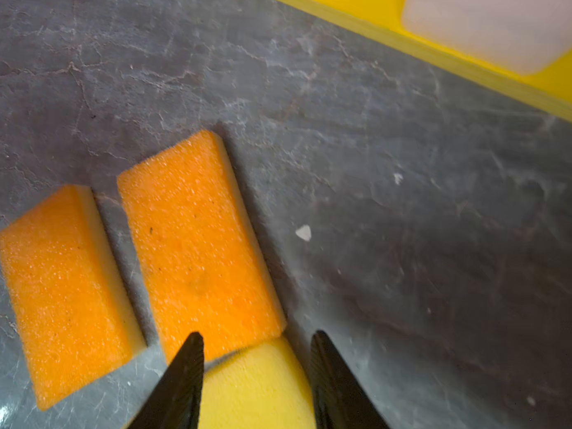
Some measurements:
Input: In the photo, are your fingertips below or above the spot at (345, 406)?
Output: The fingertips appear above the spot at (345, 406) in the photo.
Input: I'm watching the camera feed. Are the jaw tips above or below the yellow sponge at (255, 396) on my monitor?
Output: In the 2D image, the jaw tips are above the yellow sponge at (255, 396).
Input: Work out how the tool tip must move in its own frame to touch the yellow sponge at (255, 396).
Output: Head 0.3 centimeters to the right, 5.9 centimeters down and 1.8 centimeters forward.
